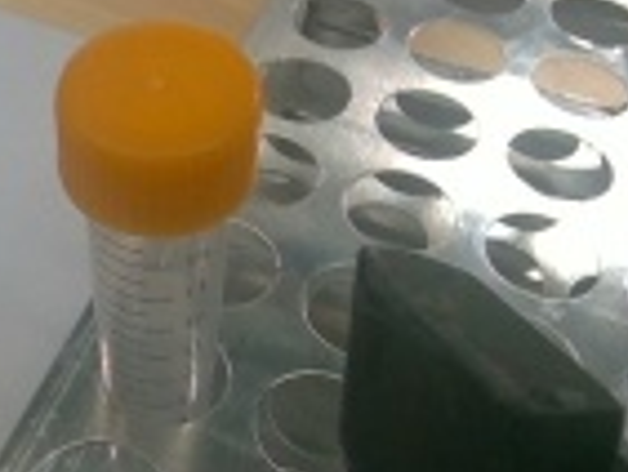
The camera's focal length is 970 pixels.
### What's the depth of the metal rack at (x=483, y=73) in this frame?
20.0cm from the camera.

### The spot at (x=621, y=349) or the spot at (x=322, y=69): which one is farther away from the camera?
The spot at (x=322, y=69), I'd say.

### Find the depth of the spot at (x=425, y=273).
The depth is 9.9cm.

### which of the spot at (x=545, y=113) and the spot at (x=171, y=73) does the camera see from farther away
The spot at (x=545, y=113), it's more distant.

